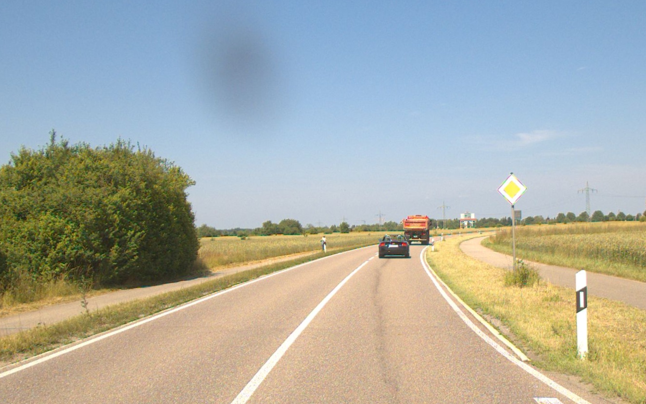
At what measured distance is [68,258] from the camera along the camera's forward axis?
2911 cm

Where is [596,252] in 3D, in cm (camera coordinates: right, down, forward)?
(1226, 216, 3399)

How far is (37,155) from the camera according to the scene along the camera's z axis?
3278cm

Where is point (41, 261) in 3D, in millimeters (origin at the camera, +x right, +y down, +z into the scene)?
(-10182, 2059, 28974)

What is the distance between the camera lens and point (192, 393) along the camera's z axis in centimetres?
758

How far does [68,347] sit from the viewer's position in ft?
35.3

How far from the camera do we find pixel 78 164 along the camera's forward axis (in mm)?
32675

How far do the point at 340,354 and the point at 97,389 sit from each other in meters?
3.15

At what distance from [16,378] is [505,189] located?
1523 centimetres

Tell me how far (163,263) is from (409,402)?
94.1 feet

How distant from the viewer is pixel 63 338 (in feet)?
38.7

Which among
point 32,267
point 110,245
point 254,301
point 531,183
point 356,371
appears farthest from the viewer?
point 110,245

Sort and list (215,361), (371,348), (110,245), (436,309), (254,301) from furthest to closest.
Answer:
(110,245)
(254,301)
(436,309)
(371,348)
(215,361)

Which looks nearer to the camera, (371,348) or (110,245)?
(371,348)

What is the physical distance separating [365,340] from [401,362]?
6.01ft

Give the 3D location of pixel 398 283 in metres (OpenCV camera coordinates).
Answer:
(2.26, 2.35, 23.24)

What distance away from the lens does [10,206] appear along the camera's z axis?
30152 mm

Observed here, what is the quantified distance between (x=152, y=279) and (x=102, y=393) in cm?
2830

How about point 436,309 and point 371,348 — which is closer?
point 371,348

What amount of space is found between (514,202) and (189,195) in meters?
21.8

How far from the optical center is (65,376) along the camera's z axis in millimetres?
8625

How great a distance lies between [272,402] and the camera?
7.10 meters

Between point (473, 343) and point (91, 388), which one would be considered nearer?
point (91, 388)
